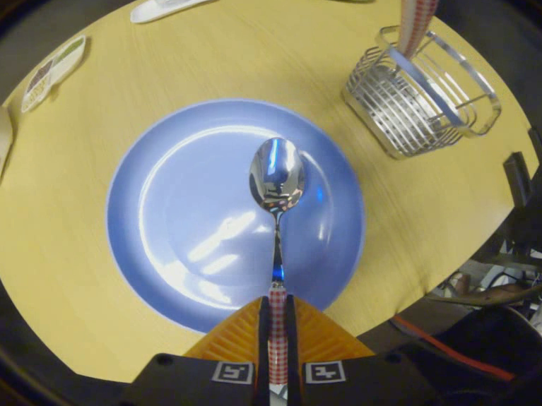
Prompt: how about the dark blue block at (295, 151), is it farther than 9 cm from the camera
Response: I can't tell, because I don't see any dark blue block.

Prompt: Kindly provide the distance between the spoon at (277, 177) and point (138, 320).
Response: 20.8 cm

